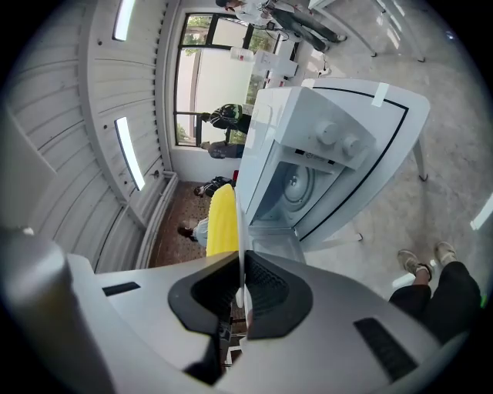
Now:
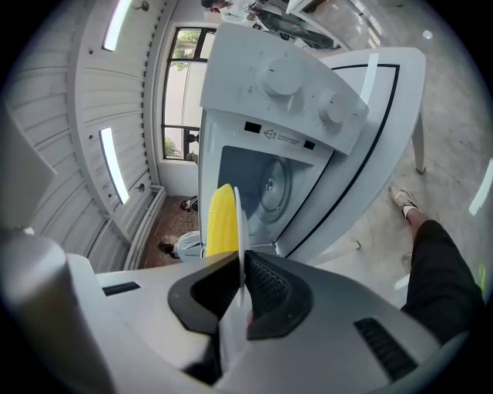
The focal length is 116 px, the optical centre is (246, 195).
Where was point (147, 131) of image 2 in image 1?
[159, 118]
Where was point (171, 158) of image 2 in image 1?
[183, 144]
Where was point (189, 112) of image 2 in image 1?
[200, 99]
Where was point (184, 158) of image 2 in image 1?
[196, 145]
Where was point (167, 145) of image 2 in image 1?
[178, 131]
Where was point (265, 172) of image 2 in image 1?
[288, 171]
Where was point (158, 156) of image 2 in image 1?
[170, 143]
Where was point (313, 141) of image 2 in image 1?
[333, 161]
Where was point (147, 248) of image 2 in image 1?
[161, 231]
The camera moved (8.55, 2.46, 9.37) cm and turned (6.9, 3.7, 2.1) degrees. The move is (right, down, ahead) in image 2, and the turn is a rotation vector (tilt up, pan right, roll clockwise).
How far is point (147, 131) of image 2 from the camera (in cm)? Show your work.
Same point in image 1: (159, 118)
Lens distortion: too large to triangulate
Depth ≈ 209.1 cm
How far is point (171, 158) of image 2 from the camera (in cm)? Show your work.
Same point in image 1: (183, 144)
Lens distortion: too large to triangulate
Depth ≈ 301.6 cm
